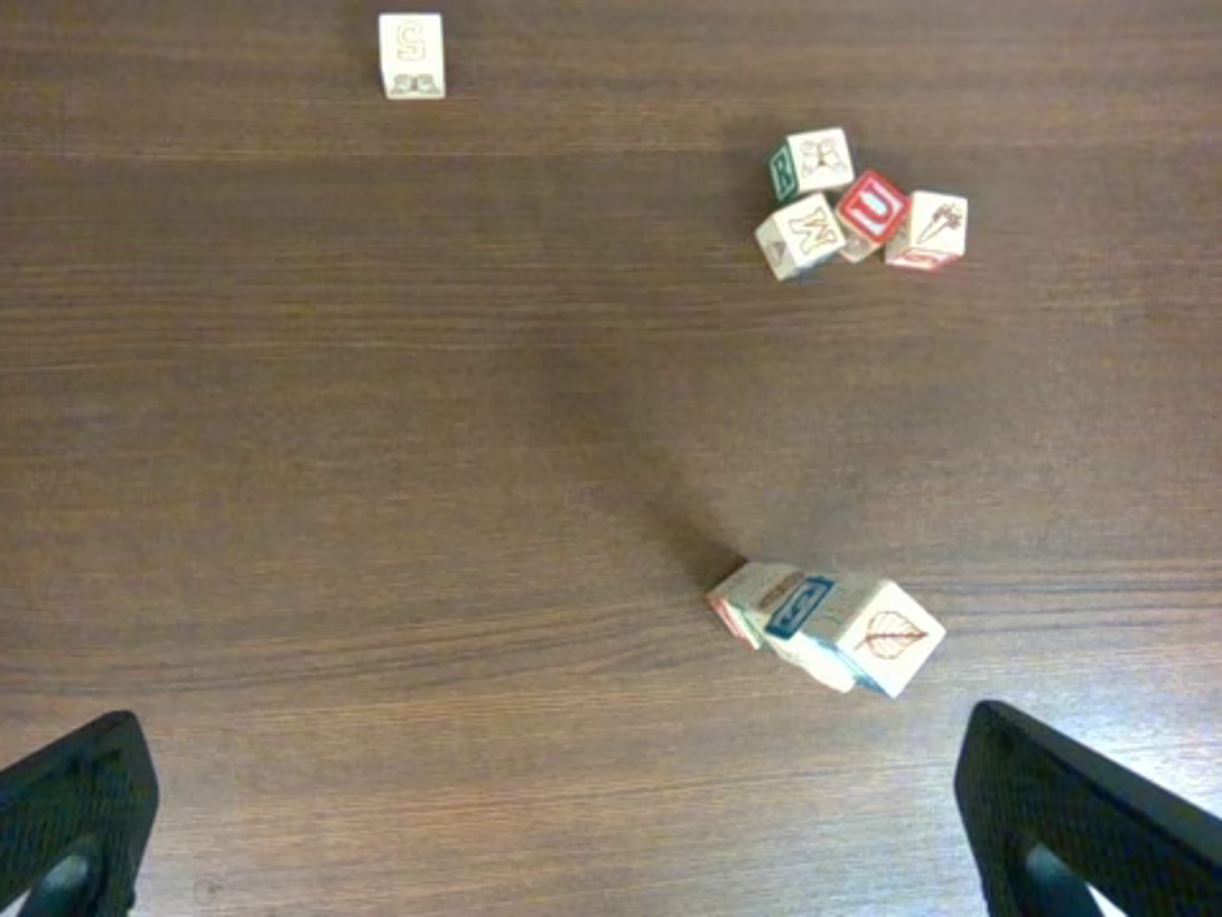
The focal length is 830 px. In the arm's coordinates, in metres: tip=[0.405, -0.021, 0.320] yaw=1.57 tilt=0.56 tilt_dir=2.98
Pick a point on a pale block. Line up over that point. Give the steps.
Pale block: pixel (800, 233)
Going straight down, the gripper lands at: (498, 586)
Offset right in the image ≈ 0.151 m
Offset up in the image ≈ 0.180 m
Image right, in the arm's axes = (cos(yaw), sin(yaw)) = (cos(1.57), sin(1.57)) = (0.001, 1.000)
Image up, in the arm's axes = (-sin(yaw), cos(yaw)) = (-1.000, 0.001)
Move = offset right * image right + offset up * image up = 0.151 * (0.001, 1.000) + 0.180 * (-1.000, 0.001) = (-0.180, 0.151) m
New position = tip + move = (0.405, -0.021) + (-0.180, 0.151) = (0.225, 0.130) m
Distance to move = sqrt((-0.180)^2 + 0.151^2) = 0.235 m
Lined up before the move (within 0.02 m)? 0.235 >= 0.02, so no
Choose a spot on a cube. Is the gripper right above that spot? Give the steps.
Cube: pixel (930, 243)
Going straight down, the gripper lands at: (498, 586)
Offset right in the image ≈ 0.220 m
Offset up in the image ≈ 0.177 m
Image right, in the arm's axes = (cos(yaw), sin(yaw)) = (cos(1.57), sin(1.57)) = (0.001, 1.000)
Image up, in the arm's axes = (-sin(yaw), cos(yaw)) = (-1.000, 0.001)
Move = offset right * image right + offset up * image up = 0.220 * (0.001, 1.000) + 0.177 * (-1.000, 0.001) = (-0.177, 0.220) m
New position = tip + move = (0.405, -0.021) + (-0.177, 0.220) = (0.228, 0.199) m
Distance to move = sqrt((-0.177)^2 + 0.220^2) = 0.282 m
Lined up (within 0.02 m)? 0.282 >= 0.02, so no
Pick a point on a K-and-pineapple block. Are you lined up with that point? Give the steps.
K-and-pineapple block: pixel (810, 164)
Going straight down, the gripper lands at: (498, 586)
Offset right in the image ≈ 0.157 m
Offset up in the image ≈ 0.216 m
Image right, in the arm's axes = (cos(yaw), sin(yaw)) = (cos(1.57), sin(1.57)) = (0.001, 1.000)
Image up, in the arm's axes = (-sin(yaw), cos(yaw)) = (-1.000, 0.001)
Move = offset right * image right + offset up * image up = 0.157 * (0.001, 1.000) + 0.216 * (-1.000, 0.001) = (-0.216, 0.157) m
New position = tip + move = (0.405, -0.021) + (-0.216, 0.157) = (0.189, 0.136) m
Distance to move = sqrt((-0.216)^2 + 0.157^2) = 0.267 m
Lined up (within 0.02 m)? 0.267 >= 0.02, so no
